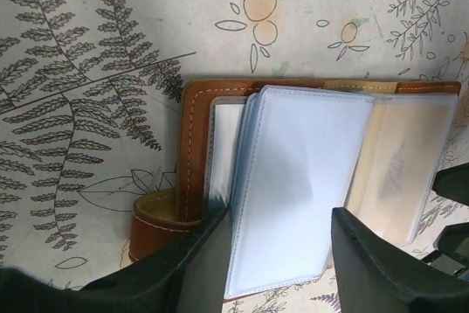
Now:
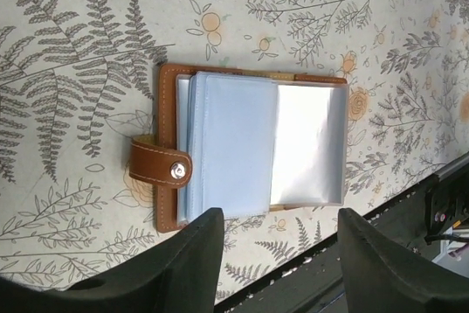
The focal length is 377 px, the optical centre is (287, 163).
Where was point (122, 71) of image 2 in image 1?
[101, 112]
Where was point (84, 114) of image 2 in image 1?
[40, 193]
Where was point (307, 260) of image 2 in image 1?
hidden
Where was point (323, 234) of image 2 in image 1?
hidden
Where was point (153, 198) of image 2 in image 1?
hidden
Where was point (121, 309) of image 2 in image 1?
on the gripper
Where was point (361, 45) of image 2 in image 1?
out of view
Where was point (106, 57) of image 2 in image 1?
[66, 93]
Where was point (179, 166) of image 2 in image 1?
hidden
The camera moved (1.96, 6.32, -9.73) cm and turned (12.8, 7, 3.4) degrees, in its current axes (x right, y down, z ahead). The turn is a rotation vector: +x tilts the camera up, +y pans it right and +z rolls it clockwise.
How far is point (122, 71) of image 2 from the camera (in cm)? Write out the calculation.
In image 1: (101, 112)
Lens distortion: small
Corrected for the turn = (101, 112) rotated by (-12.8, -7, -3.4) degrees = (40, 209)
Shift in y = 209 - 71 = 138 px
Pixels from centre = 209 - 163 = 46 px
Depth = (focal length · move down - pixels from centre · move ahead) / shift = (377 · 6.32 - 46 · (-9.73)) / 138 = (2382.64 - (-447.58)) / 138 = 2830.22 / 138 = 20.5 cm
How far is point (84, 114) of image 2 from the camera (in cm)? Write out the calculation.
In image 1: (40, 193)
Lens distortion: small
Corrected for the turn = (40, 193) rotated by (-12.8, -7, -3.4) degrees = (-42, 307)
Shift in y = 307 - 114 = 193 px
Pixels from centre = 307 - 163 = 144 px
Depth = (focal length · move down - pixels from centre · move ahead) / shift = (377 · 6.32 - 144 · (-9.73)) / 193 = (2382.64 - (-1401.12)) / 193 = 3783.76 / 193 = 19.6 cm
